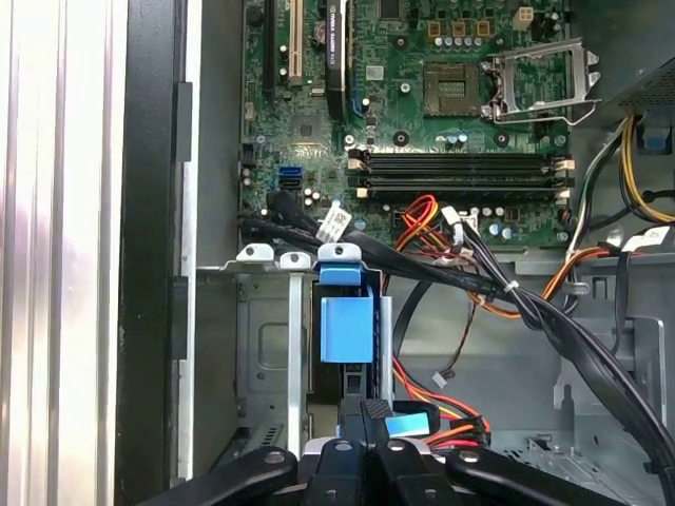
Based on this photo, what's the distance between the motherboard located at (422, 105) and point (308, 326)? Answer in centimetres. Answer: 21.5 centimeters.
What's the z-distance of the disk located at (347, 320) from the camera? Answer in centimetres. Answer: 16.9 centimeters.
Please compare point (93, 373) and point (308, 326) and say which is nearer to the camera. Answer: Point (308, 326).
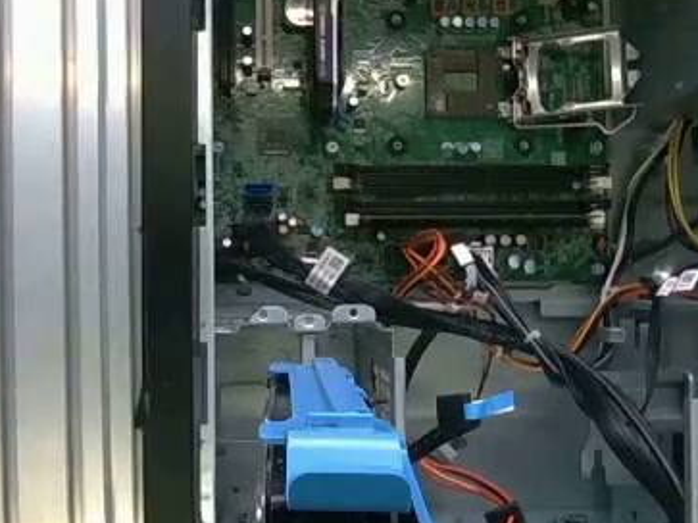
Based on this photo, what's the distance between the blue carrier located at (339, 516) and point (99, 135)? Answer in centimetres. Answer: 39.1 centimeters.
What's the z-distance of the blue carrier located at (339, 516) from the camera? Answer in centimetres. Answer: 11.5 centimeters.
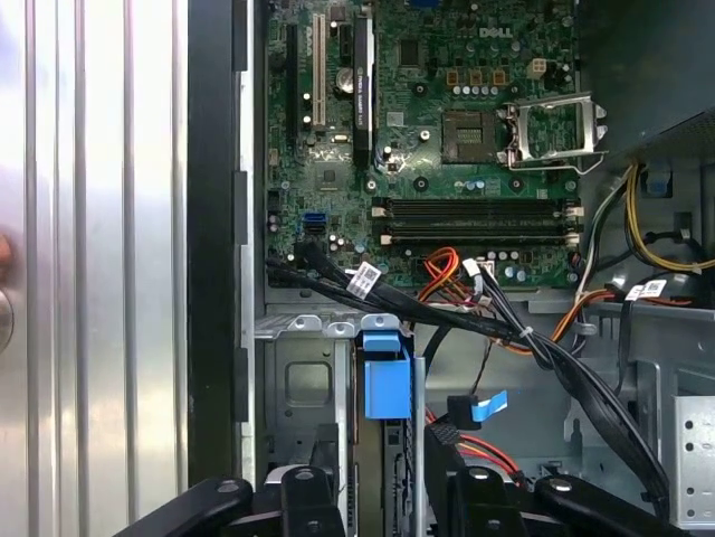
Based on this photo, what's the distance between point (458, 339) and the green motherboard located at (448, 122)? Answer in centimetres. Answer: 17.3 centimeters.
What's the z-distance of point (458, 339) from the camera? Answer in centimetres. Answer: 36.3 centimeters.
